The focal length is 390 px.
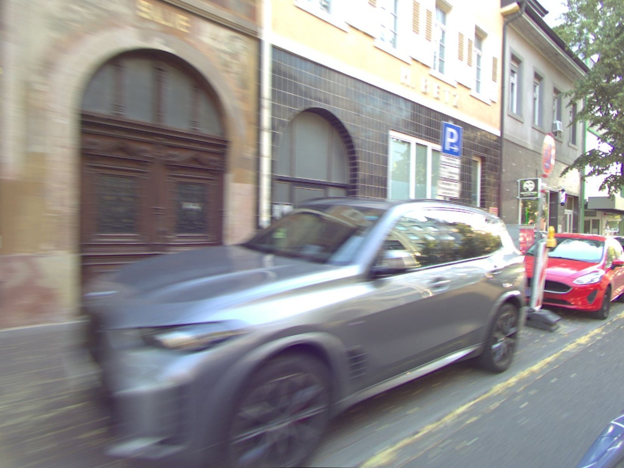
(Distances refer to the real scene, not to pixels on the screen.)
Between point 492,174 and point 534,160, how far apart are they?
3750mm

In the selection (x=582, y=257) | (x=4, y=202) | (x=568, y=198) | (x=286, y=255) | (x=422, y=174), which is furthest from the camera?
(x=568, y=198)

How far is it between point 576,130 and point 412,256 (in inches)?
844

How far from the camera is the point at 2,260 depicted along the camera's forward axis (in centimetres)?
460

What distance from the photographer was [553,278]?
7.02 metres

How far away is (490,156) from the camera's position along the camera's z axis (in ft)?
42.4

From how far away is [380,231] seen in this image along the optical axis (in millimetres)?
3012

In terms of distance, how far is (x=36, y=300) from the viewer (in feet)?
15.8

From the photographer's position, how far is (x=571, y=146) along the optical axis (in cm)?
1855

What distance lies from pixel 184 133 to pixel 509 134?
12025 millimetres

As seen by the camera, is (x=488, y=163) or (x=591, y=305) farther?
(x=488, y=163)

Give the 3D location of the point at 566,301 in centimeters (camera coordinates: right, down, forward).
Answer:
(451, 115, 688)

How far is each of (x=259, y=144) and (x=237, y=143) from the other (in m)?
0.41

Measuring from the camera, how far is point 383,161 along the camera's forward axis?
30.2 feet

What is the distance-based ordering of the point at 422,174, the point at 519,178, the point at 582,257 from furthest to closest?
the point at 519,178 > the point at 422,174 > the point at 582,257

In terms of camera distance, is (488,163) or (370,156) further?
(488,163)

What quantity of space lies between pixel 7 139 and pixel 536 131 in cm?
1708

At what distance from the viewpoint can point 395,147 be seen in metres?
9.70

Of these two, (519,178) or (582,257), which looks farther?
(519,178)

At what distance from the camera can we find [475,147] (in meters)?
12.3

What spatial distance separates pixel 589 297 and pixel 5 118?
9.02m

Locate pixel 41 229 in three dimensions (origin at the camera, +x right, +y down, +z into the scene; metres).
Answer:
(-3.38, -0.06, 4.84)

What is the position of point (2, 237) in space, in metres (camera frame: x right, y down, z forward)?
(-3.66, 0.04, 4.60)
